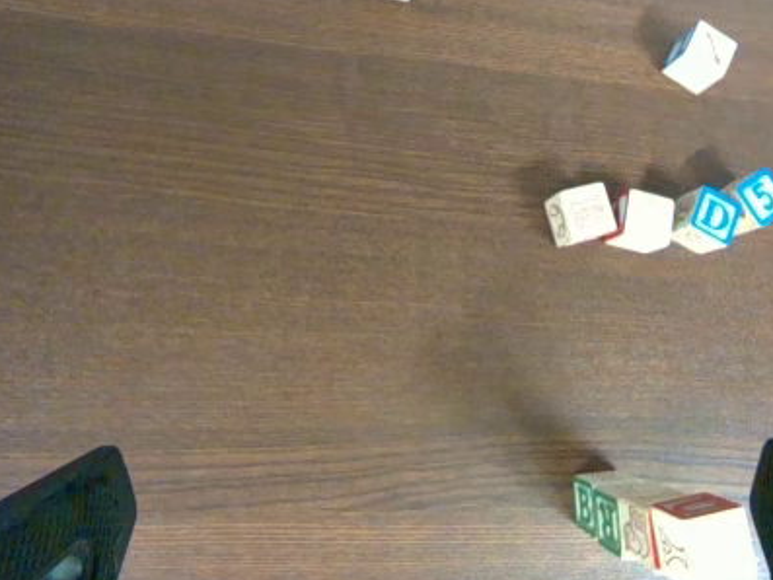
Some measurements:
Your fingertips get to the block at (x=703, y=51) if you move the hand 169 mm to the right, 9 mm up and 362 mm forward.
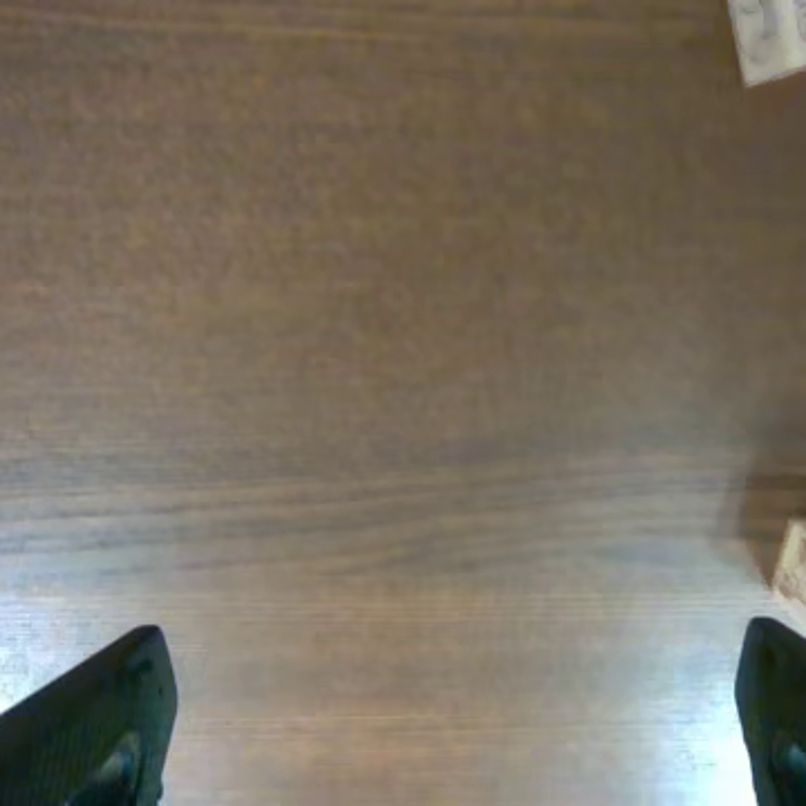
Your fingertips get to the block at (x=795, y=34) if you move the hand 90 mm to the right, 76 mm up and 146 mm forward.
